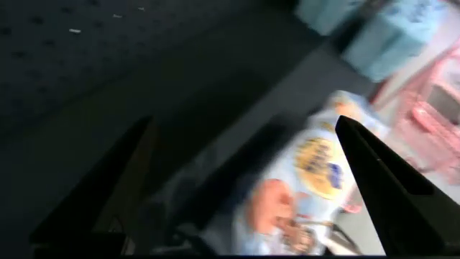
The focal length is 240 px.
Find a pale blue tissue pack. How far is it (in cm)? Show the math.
Location: (390, 40)
Endpoints: (376, 16), (419, 53)
Size in the image = sqrt((419 - 376)**2 + (53 - 16)**2) = 57 px
Physical size ~ 9.6 cm
Distance = focal length * physical size / size in the image = 240 * 9.6 / 57 = 40.4 cm
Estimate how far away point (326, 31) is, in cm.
48.8
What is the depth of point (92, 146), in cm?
28.2
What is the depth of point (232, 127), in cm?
33.6
